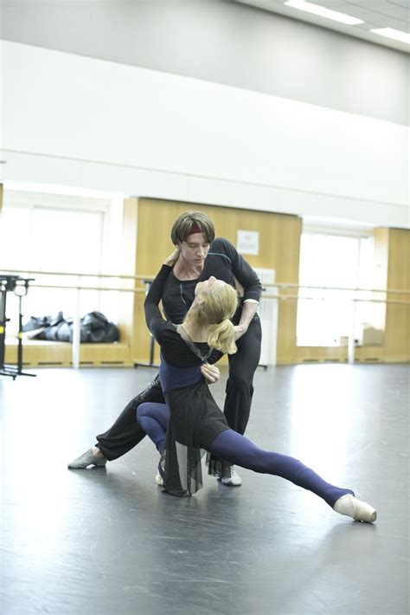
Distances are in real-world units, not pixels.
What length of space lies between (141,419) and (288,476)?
82 cm

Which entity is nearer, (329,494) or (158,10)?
(329,494)

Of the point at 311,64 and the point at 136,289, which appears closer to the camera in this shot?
the point at 136,289

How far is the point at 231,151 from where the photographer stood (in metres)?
10.6

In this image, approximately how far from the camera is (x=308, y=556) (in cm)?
270

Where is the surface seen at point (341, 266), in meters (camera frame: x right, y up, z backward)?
(2.21, 0.67, -13.33)

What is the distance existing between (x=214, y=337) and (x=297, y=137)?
855cm

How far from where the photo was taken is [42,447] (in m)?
4.34

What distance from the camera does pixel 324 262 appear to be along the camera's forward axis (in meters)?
13.1

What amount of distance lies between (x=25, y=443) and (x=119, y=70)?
6268mm

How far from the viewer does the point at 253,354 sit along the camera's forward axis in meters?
3.68

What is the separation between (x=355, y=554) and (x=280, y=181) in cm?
878

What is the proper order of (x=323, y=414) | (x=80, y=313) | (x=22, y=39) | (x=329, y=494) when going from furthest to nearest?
(x=80, y=313)
(x=22, y=39)
(x=323, y=414)
(x=329, y=494)

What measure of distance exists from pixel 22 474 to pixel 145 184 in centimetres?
660

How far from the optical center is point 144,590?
230cm

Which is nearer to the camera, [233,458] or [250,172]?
[233,458]

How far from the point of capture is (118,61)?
9664 mm

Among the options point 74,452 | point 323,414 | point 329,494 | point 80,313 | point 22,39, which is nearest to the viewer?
point 329,494

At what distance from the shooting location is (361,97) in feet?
40.1

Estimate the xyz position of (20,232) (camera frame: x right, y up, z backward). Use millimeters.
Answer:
(-2340, 948, -10398)

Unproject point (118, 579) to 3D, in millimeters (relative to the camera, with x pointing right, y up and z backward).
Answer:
(-251, -789, -2389)

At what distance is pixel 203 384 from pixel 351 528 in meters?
0.82

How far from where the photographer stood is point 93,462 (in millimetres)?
3936
